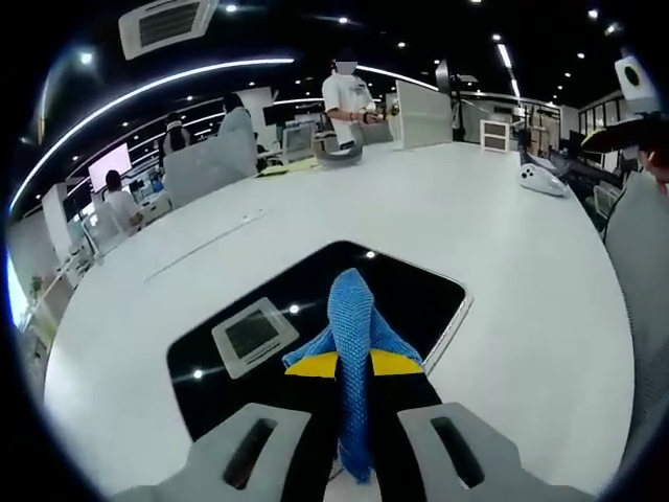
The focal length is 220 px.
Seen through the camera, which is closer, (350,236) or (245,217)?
(350,236)

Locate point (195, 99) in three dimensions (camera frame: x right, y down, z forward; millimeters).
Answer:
(-3649, -3772, 3359)

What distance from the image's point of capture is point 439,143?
121.0 cm

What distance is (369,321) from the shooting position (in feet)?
0.403

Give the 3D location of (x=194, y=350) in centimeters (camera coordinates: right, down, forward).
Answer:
(-12.6, 7.8, 13.9)

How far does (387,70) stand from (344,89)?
474.7 centimetres

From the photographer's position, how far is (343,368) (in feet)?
0.311

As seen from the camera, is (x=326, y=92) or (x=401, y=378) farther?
(x=326, y=92)

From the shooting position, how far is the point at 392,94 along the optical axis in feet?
15.976

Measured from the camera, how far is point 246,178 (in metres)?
0.958

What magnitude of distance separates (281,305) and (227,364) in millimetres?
69

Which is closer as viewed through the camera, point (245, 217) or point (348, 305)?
point (348, 305)

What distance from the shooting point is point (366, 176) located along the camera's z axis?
0.548 meters

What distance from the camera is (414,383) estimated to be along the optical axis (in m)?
0.071

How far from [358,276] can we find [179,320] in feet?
0.637

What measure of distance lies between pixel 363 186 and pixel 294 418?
18.04 inches

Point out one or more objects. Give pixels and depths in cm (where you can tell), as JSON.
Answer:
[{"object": "white bench", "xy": [502, 241], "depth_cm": 22.3}, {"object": "mirror", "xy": [418, 288]}, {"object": "folded blue cleaning cloth", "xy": [353, 314], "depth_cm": 12.3}]

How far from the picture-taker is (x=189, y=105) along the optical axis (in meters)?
3.397
